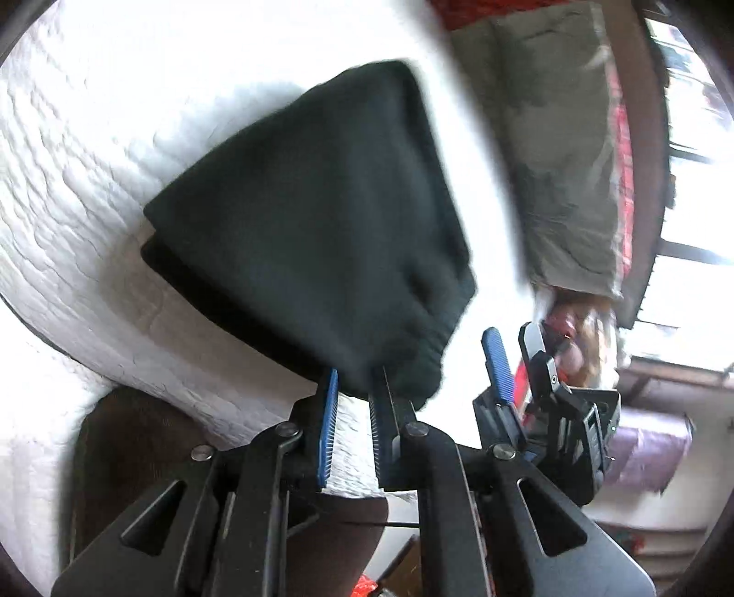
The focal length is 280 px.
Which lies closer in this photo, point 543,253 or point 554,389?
point 554,389

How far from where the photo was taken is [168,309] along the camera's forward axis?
14.9 centimetres

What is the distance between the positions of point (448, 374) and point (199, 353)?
311mm

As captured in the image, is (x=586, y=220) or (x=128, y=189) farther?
(x=586, y=220)

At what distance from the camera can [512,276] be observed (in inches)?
20.37

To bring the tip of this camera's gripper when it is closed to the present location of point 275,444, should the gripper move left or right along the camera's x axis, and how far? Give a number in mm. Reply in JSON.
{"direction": "left", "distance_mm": 22}

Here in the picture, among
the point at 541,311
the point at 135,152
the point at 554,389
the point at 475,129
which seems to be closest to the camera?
the point at 135,152

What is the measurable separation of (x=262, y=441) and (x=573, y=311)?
1287mm

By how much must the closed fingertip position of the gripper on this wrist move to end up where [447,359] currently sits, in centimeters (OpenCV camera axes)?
(12.0, 3.8, 22.1)

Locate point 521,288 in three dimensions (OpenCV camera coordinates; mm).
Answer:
(403, -35, 601)

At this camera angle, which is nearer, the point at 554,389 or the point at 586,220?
the point at 554,389

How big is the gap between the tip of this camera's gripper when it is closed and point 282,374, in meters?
0.101

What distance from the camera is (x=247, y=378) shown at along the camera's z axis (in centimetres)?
20.0

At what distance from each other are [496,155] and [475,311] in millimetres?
282

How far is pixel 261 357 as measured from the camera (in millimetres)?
196

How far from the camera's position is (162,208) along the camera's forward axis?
0.109 m

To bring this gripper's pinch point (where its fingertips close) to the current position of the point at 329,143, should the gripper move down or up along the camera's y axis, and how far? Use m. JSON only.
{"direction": "up", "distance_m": 0.118}

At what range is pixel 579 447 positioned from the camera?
15.1 cm

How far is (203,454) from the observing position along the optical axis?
6.4cm

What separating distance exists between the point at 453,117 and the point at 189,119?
30.7 cm

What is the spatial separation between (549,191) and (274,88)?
53.9cm

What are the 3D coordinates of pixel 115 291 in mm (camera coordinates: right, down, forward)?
(-143, -7, 125)

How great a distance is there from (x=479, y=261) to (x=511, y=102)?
12.11 inches

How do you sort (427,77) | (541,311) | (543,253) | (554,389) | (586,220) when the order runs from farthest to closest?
(541,311)
(543,253)
(586,220)
(427,77)
(554,389)

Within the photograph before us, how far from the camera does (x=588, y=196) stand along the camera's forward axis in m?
0.382

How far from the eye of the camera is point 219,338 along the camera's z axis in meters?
0.175

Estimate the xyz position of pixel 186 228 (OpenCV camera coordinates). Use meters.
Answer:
(-0.078, -0.035, 0.112)
